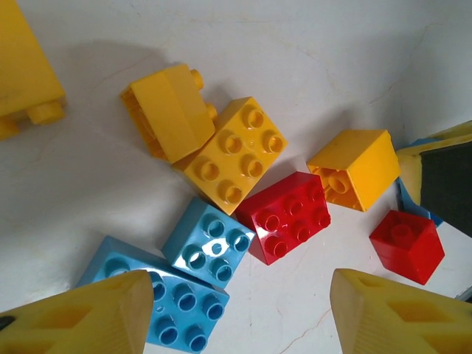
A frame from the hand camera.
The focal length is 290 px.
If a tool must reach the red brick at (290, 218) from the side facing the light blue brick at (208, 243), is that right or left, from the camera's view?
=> left
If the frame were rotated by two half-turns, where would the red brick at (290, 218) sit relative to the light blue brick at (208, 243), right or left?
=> right
